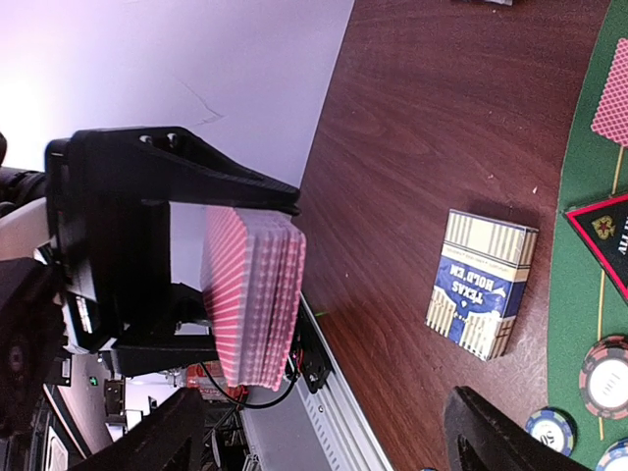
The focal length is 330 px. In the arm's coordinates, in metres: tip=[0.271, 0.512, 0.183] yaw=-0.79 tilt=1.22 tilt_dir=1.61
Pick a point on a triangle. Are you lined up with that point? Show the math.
Triangle: at (601, 223)
Spot straight below the gripper: (557, 350)
Gap right in the picture ≈ 0.043 m
Gap up in the picture ≈ 0.066 m
Picture right, in the arm's axes = (cos(yaw), sin(yaw)) = (cos(-0.79), sin(-0.79)) = (0.704, -0.710)
Picture up, in the arm's axes = (-sin(yaw), cos(yaw)) = (0.710, 0.704)
Move = gap right × picture right + gap up × picture up = 0.043 × (0.704, -0.710) + 0.066 × (0.710, 0.704) = (0.077, 0.016) m
New position = tip + move = (0.271, 0.512) + (0.077, 0.016) = (0.348, 0.528) m
Distance to move = √(0.077² + 0.016²) = 0.079 m
Lined up (within 0.02 m)? 0.079 ≥ 0.02, so no
